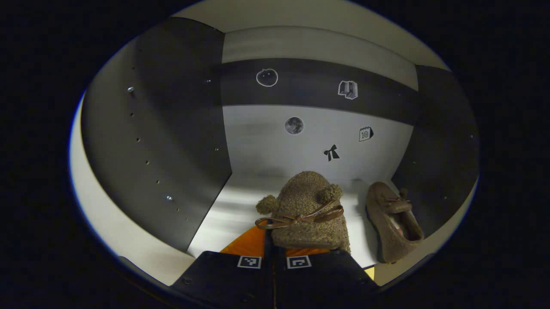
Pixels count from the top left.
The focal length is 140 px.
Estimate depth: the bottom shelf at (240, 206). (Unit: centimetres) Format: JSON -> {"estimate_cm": 26.7}
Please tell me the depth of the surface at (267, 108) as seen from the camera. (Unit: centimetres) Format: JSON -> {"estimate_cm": 26.1}
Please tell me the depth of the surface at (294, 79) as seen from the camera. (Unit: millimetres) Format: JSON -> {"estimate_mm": 223}
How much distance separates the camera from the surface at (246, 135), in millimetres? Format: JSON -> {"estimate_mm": 297}
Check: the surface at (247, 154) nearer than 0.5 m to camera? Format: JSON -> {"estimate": true}
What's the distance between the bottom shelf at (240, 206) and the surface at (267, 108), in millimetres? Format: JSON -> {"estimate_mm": 236}
